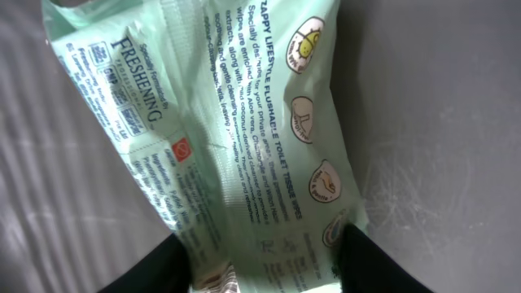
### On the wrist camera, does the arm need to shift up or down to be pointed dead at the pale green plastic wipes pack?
Up

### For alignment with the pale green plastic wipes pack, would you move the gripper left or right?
Left

